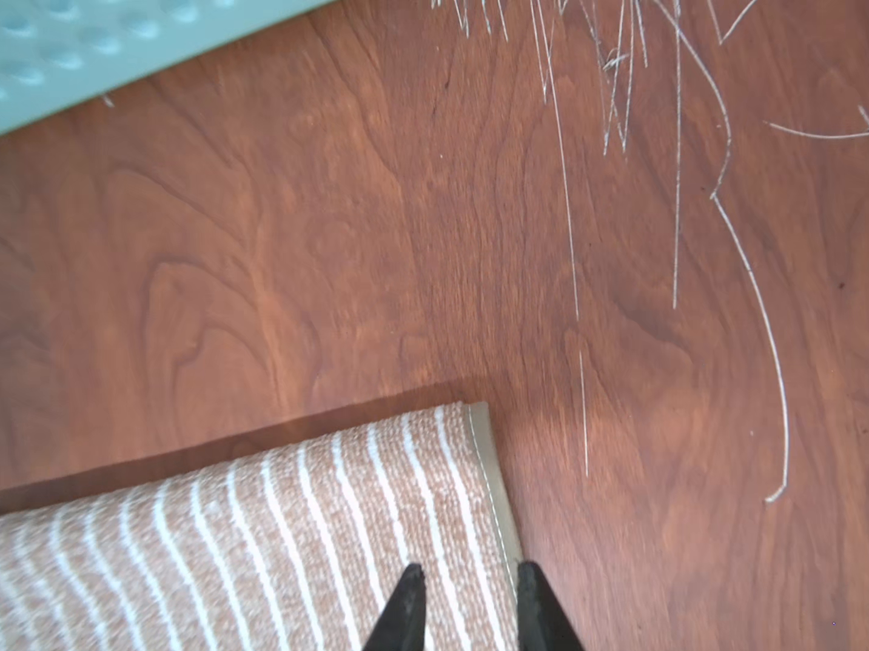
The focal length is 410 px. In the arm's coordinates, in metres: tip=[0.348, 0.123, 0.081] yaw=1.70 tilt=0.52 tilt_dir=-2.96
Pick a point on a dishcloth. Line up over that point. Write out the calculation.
Dishcloth: pixel (198, 579)
Spot straight below the gripper: (487, 507)
Offset right in the picture ~ -0.112 m
Offset up in the picture ~ -0.027 m
Picture right, in the arm's axes = (cos(yaw), sin(yaw)) = (cos(1.70), sin(1.70)) = (-0.129, 0.992)
Picture up, in the arm's axes = (-sin(yaw), cos(yaw)) = (-0.992, -0.129)
Move = offset right * picture right + offset up * picture up = -0.112 * (-0.129, 0.992) + (-0.027) * (-0.992, -0.129) = (0.041, -0.108) m
Goal = tip + move = (0.348, 0.123) + (0.041, -0.108) = (0.389, 0.015) m
Length of the move = sqrt(0.041**2 + (-0.108)**2) = 0.116 m
Lined up before moving (within 0.02 m)? 0.116 >= 0.02, so no
